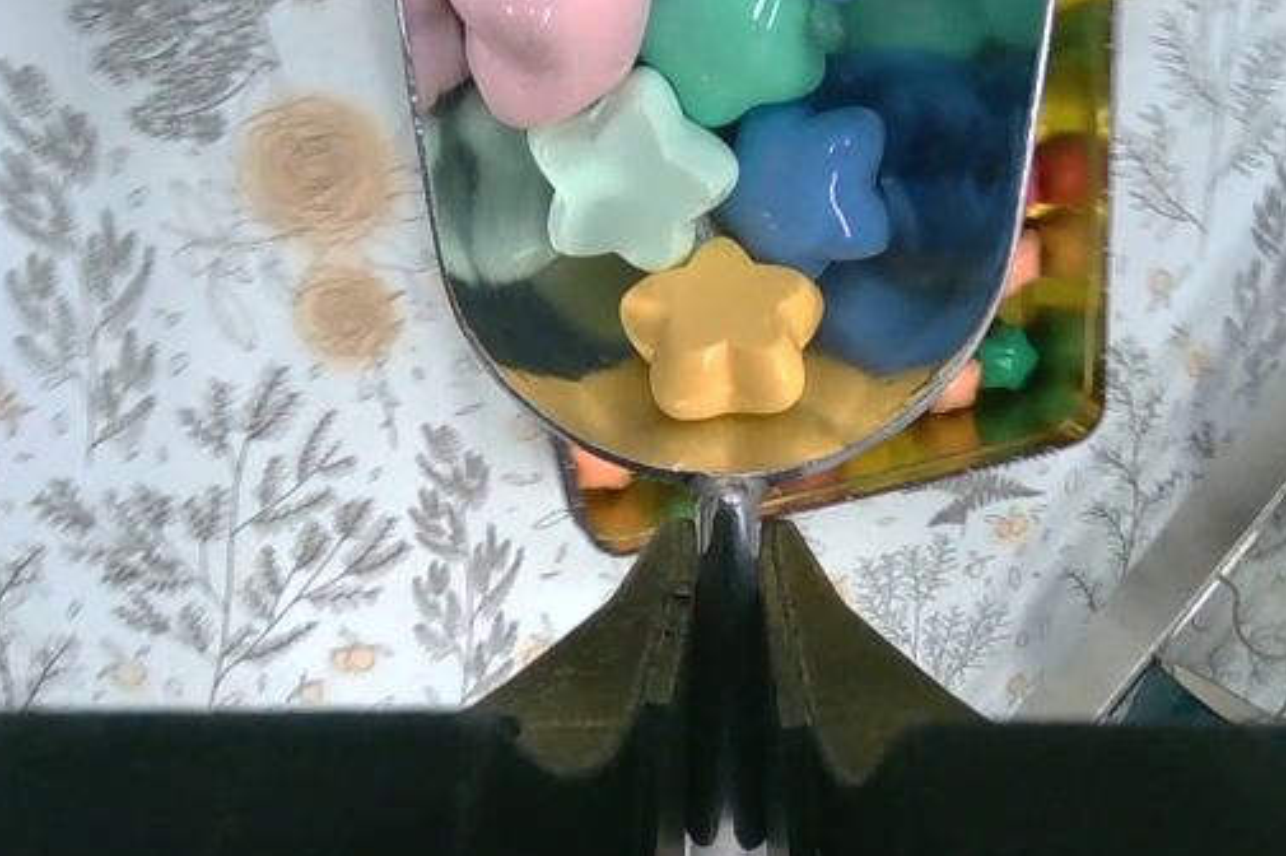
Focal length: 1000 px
the pastel star-shaped candies grasp width: 2.1 centimetres
the gold rectangular tin at (1070, 299)–the pastel star-shaped candies at (721, 327) distance: 22.8 centimetres
camera-to-floral-patterned table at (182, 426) distance: 29.4 centimetres
farthest of the shiny metal scoop and the gold rectangular tin: The gold rectangular tin
lens-to-pastel star-shaped candies distance: 11.1 centimetres
